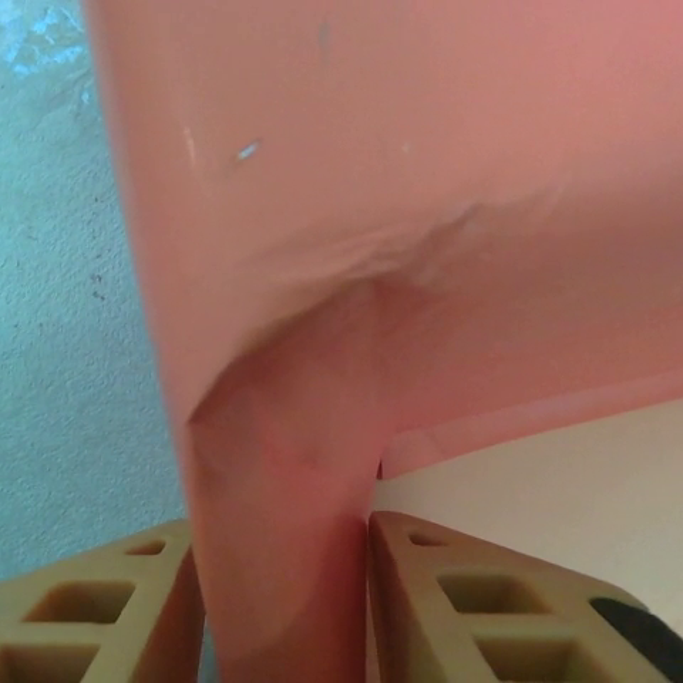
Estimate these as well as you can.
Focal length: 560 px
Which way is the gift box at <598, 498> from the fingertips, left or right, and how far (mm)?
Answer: Right: 62 mm.
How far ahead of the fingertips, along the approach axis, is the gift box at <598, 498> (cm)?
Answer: About 1.5 cm.
